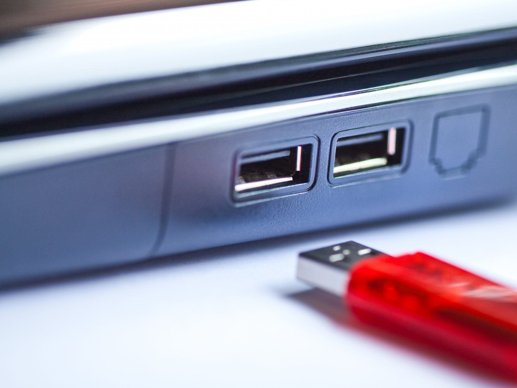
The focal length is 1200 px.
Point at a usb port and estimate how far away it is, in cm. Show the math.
Pixel: (274, 172)
Edge pixels: (233, 183), (311, 161)
Size in pixels = sqrt((311 - 233)^2 + (183 - 161)^2) = 81 px
Physical size: about 1.2 cm
Distance from the camera = focal length * physical size / size in pixels = 1200 * 1.2 / 81 = 17.8 cm
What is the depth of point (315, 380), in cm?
14.6
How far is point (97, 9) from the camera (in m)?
0.159
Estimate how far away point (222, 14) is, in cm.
16.6
